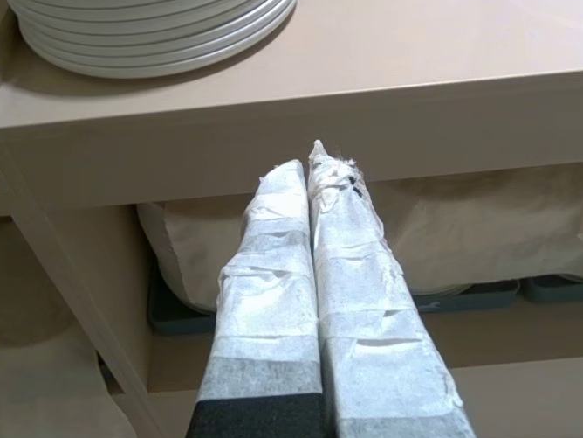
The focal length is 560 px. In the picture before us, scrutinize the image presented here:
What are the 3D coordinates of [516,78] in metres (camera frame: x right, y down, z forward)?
(0.159, -0.100, 0.402)

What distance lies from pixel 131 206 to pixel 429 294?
1.423 feet

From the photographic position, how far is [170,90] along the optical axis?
0.41m

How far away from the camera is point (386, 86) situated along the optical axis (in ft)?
1.31

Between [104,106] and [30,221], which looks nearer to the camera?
[104,106]

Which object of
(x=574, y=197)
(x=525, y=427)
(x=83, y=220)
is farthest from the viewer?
(x=525, y=427)

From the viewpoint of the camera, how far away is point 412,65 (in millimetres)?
414

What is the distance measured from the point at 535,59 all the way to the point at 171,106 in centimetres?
26.6

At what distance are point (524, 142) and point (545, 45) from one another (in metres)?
0.08

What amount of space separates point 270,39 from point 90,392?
1.839 ft

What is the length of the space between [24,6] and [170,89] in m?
0.12

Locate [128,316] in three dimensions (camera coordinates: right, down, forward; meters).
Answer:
(-0.210, 0.125, 0.715)

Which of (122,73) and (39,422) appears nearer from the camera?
(122,73)

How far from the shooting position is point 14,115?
39.9cm

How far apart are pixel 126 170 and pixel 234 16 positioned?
0.480 feet

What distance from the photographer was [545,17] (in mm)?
446

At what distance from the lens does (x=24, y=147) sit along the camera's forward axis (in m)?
0.41

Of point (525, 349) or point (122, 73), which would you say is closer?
point (122, 73)

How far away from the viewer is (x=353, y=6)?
46.9 cm

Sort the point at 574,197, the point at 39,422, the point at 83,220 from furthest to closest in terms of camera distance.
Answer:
1. the point at 39,422
2. the point at 574,197
3. the point at 83,220

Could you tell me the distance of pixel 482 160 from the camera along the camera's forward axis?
1.536 ft

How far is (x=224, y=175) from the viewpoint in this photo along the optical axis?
0.45 meters

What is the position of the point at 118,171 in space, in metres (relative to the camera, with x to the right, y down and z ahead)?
(-0.139, -0.038, 0.443)
